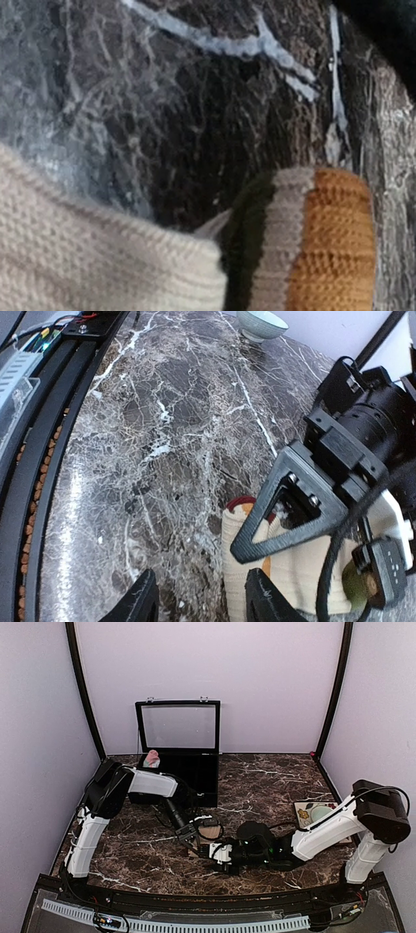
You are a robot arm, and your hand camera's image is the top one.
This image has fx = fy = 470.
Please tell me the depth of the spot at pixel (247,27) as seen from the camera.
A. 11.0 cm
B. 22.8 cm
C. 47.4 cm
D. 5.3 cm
A. 11.0 cm
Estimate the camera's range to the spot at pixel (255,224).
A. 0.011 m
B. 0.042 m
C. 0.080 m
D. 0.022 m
C. 0.080 m
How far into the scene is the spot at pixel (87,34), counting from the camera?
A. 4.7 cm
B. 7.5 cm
B. 7.5 cm
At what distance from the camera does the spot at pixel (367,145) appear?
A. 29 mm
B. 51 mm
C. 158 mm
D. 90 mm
C. 158 mm
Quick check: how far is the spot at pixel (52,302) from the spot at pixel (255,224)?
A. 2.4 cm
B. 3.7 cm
B. 3.7 cm
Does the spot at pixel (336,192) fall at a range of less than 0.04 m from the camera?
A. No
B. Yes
A. No
